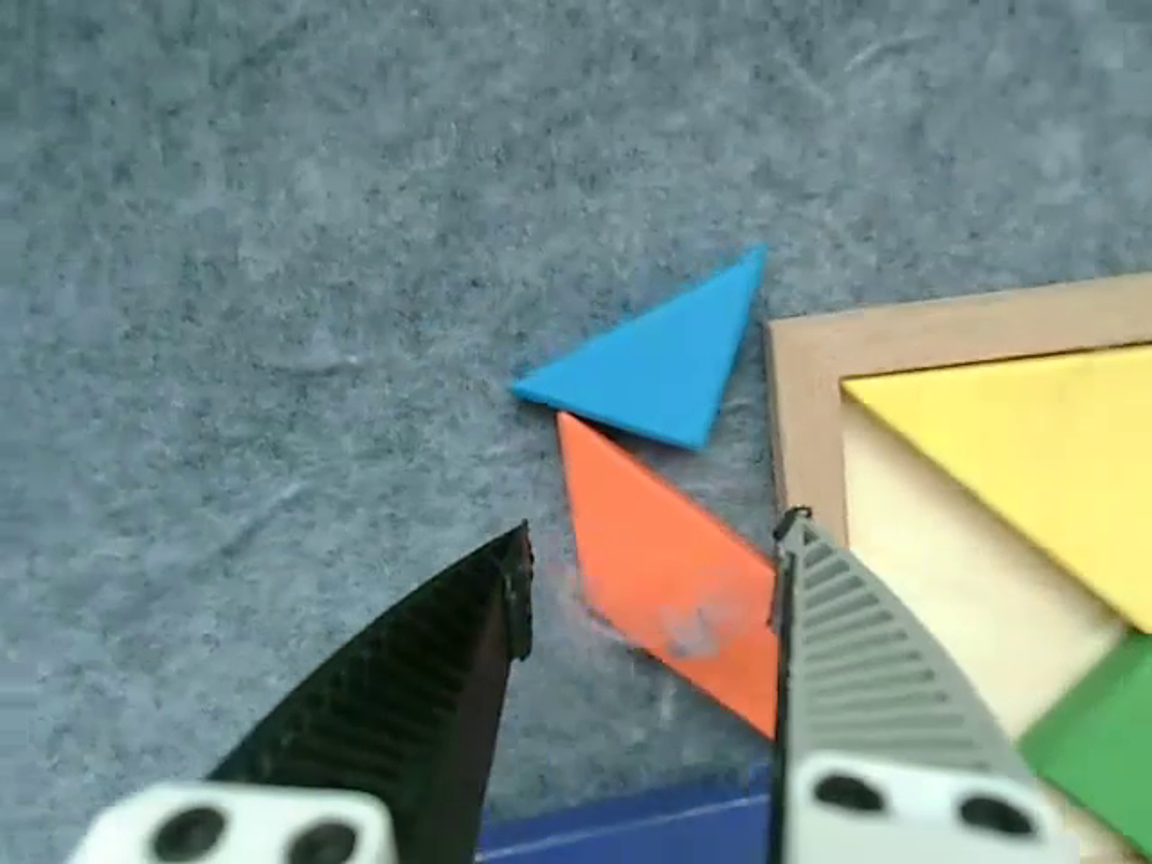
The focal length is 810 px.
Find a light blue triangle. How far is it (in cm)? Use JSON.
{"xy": [657, 360], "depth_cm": 13.2}
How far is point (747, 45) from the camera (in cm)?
13.0
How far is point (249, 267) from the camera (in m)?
0.14
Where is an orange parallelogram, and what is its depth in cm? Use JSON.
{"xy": [675, 585], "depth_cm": 14.0}
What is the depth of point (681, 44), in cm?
13.0
